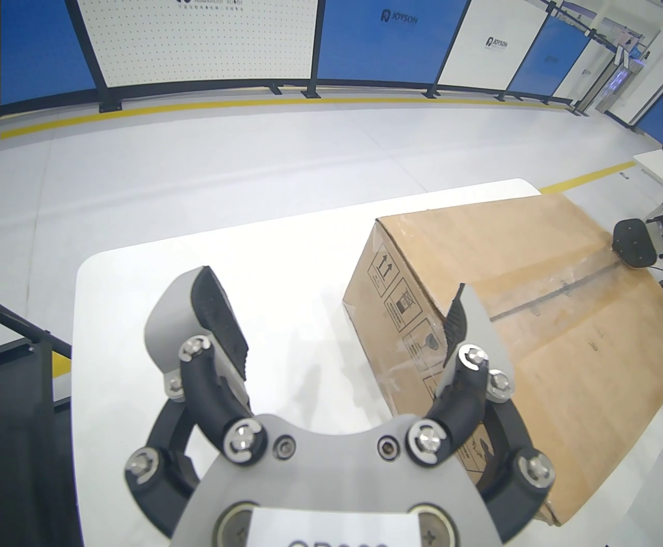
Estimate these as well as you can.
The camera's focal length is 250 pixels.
The camera is separated from the spot at (556, 28) by nine feet.
The real-world distance between the spot at (352, 128) and the spot at (140, 64) is approximately five feet.
Comparing the spot at (427, 119) and the spot at (402, 312), the smaller distance from the camera belongs to the spot at (402, 312).
